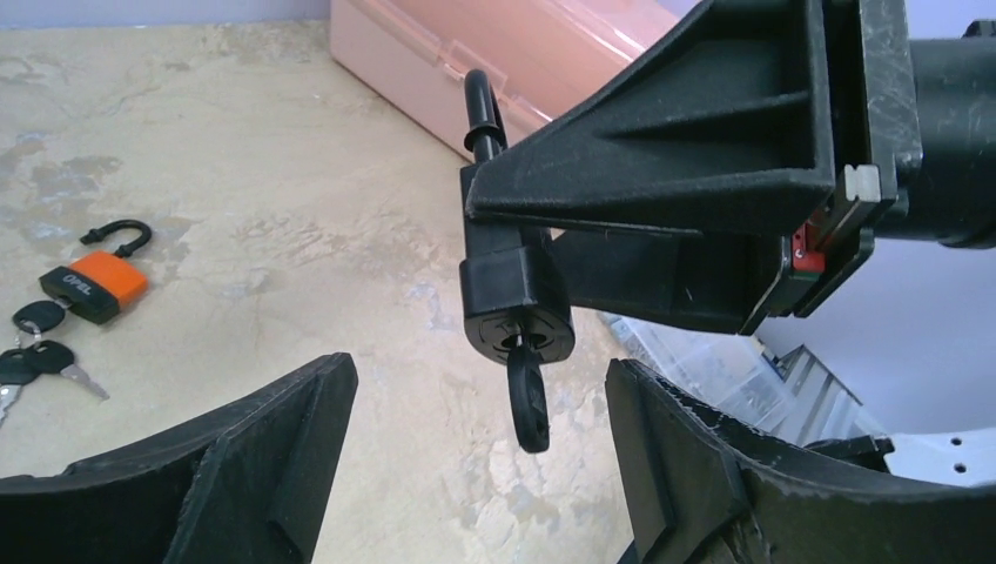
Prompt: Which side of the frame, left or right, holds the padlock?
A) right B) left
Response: B

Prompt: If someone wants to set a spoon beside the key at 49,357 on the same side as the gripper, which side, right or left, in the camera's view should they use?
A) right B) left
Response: A

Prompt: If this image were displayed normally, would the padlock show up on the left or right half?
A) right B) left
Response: B

